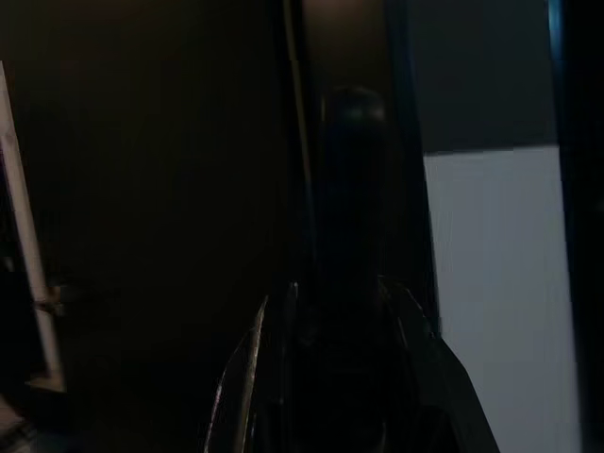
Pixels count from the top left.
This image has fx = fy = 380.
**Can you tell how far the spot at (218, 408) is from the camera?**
2.8 inches.

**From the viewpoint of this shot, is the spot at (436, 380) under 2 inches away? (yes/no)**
No.

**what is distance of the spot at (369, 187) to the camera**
2.9 inches.

